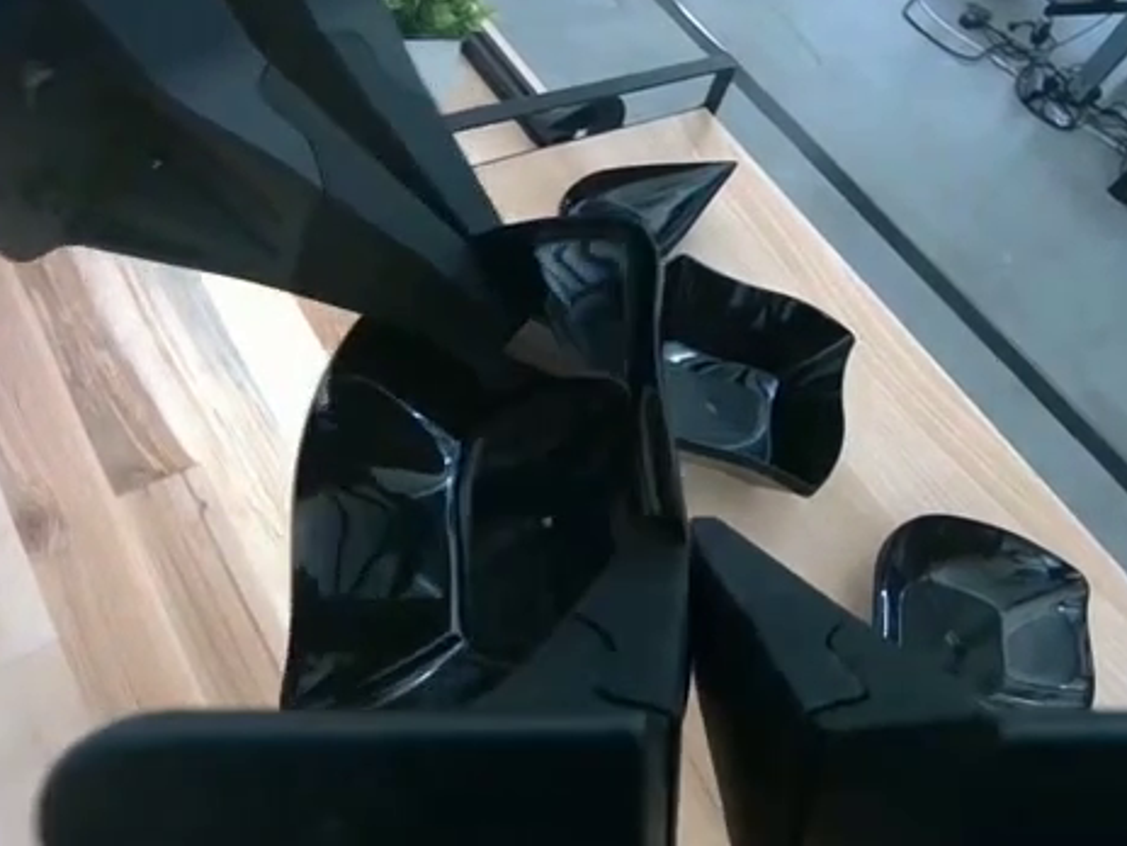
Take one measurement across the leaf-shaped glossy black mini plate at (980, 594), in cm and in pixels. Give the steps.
Real span ≈ 8.8 cm
Edges: (883, 552), (1091, 667)
Span in pixels = sqrt((1091 - 883)^2 + (667 - 552)^2) = 238 px
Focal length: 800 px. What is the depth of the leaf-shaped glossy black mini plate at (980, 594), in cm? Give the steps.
Distance from the camera = focal length * real span / span in pixels = 800 * 8.8 / 238 = 29.6 cm
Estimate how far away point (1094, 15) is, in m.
2.805
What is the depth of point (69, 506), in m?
0.398
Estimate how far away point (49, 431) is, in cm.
41.5
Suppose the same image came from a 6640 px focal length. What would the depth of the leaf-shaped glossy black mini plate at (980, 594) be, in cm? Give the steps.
Distance from the camera = focal length * real span / span in pixels = 6640 * 8.8 / 238 = 245.5 cm
